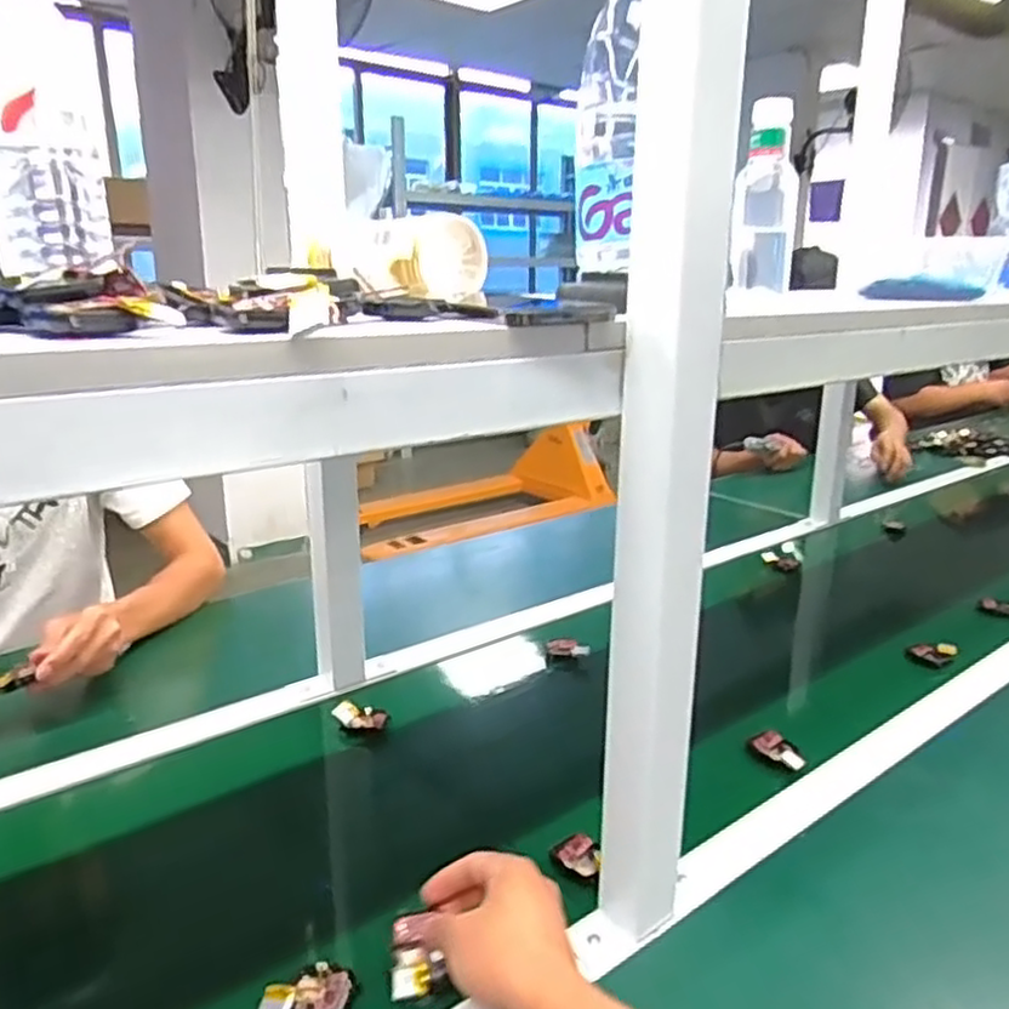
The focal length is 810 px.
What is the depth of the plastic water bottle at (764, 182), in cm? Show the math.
Opposite edges: (773, 96), (758, 289)
Physical span ≈ 21.8 cm
Span in the image = sqrt((773 - 758)^2 + (289 - 96)^2) = 194 px
Depth = focal length * physical span / span in the image = 810 * 21.8 / 194 = 91.0 cm
